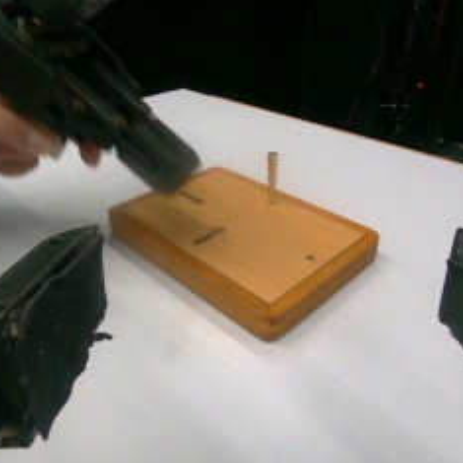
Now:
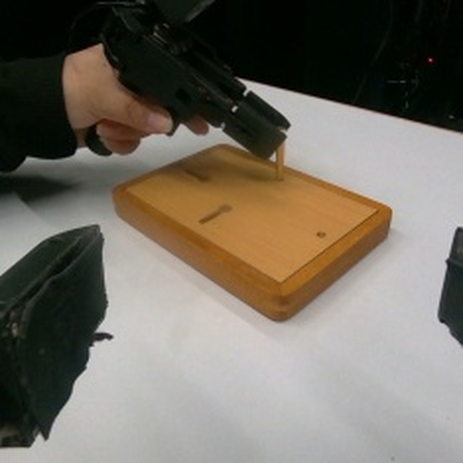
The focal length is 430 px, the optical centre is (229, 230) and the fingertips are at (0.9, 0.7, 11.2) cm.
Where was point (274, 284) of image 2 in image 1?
[265, 305]
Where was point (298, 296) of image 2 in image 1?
[287, 317]
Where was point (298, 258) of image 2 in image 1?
[288, 280]
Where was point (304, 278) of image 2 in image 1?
[293, 300]
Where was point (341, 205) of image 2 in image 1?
[330, 229]
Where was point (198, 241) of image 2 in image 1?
[191, 262]
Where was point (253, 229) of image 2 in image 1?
[244, 251]
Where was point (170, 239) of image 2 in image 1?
[164, 259]
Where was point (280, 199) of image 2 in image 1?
[271, 223]
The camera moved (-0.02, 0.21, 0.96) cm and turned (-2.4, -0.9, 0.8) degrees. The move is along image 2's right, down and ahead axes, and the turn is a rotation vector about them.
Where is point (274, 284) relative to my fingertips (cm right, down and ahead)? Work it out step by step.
Match in image 1: (265, 305)
Lens distortion: small
Without the rotation = (265, 305) rotated by (2.4, 0.9, -0.8) degrees = (272, 286)
Parallax in x = 272 - 274 = -2 px, too small to triangulate
Estimated depth ≈ 23.1 cm
Right of the camera = (x - centre x) * depth / focal length = (274 - 229) * 23.1 / 430 = 2.4 cm
Down from the camera = (y - centre y) * depth / focal length = (284 - 230) * 23.1 / 430 = 2.9 cm
From the fingertips = (right, down, depth) - fingertips = (2.4, 2.9, 23.1) - (0.9, 0.7, 11.2) = (1.5, 2.2, 11.9) cm
Between the fingers? no
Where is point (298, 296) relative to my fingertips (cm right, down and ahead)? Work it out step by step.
Match in image 1: (287, 317)
Lens distortion: small
Without the rotation = (287, 317) rotated by (2.4, 0.9, -0.8) degrees = (295, 298)
Parallax in x = 295 - 298 = -3 px, too small to triangulate
Estimated depth ≈ 23.5 cm
Right of the camera = (x - centre x) * depth / focal length = (298 - 229) * 23.5 / 430 = 3.8 cm
Down from the camera = (y - centre y) * depth / focal length = (296 - 230) * 23.5 / 430 = 3.6 cm
From the fingertips = (right, down, depth) - fingertips = (3.8, 3.6, 23.5) - (0.9, 0.7, 11.2) = (2.9, 2.9, 12.3) cm
Between the fingers? no
